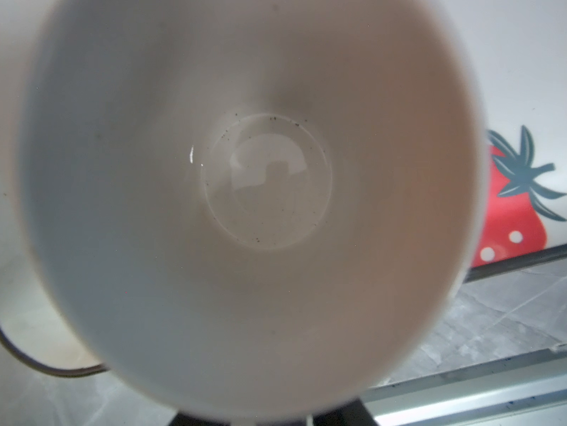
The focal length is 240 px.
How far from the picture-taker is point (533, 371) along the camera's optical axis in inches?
6.27

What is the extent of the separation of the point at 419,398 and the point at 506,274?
9.1 centimetres

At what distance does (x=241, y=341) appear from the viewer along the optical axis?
0.226 feet

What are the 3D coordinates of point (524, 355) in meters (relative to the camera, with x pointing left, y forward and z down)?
(-0.147, 0.155, 0.081)

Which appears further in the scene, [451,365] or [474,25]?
[451,365]

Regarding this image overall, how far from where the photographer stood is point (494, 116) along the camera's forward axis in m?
0.125

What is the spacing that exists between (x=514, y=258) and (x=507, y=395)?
9.6cm

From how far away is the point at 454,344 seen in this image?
149mm

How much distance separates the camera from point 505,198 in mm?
131

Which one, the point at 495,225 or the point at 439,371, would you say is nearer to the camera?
the point at 495,225

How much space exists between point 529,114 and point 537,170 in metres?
0.027

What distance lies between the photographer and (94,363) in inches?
5.28

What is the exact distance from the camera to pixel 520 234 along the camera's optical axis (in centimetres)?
12.8

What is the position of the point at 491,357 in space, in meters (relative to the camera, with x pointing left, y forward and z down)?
(-0.124, 0.151, 0.081)

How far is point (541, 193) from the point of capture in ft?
0.428

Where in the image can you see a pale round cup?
(263, 185)

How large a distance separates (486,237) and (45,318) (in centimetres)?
25.2

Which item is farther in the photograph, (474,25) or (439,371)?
(439,371)
